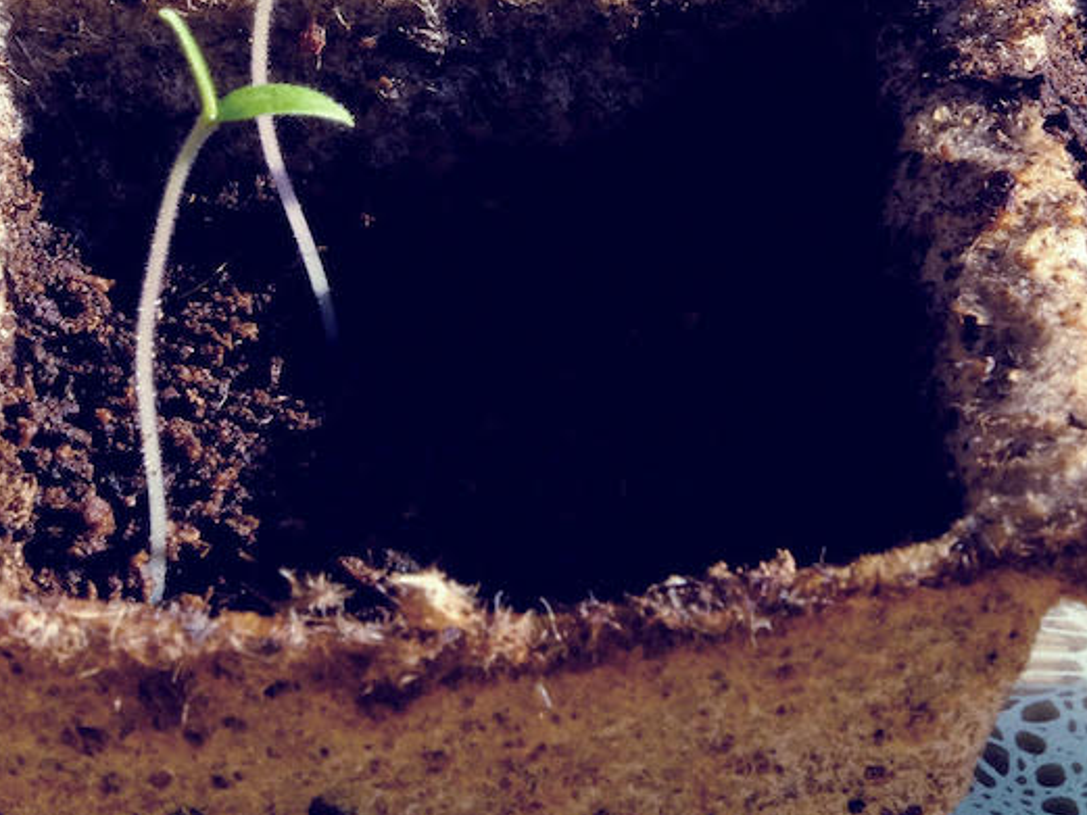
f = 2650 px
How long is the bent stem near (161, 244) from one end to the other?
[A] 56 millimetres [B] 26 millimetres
[B] 26 millimetres
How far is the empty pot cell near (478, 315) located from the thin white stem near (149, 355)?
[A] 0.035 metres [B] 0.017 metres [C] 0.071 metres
[B] 0.017 metres
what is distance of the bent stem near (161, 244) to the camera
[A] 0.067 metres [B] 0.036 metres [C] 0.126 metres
[C] 0.126 metres
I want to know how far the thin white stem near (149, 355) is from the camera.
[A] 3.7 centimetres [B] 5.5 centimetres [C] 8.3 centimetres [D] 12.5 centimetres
[D] 12.5 centimetres
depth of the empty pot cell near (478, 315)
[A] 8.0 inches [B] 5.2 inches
[B] 5.2 inches
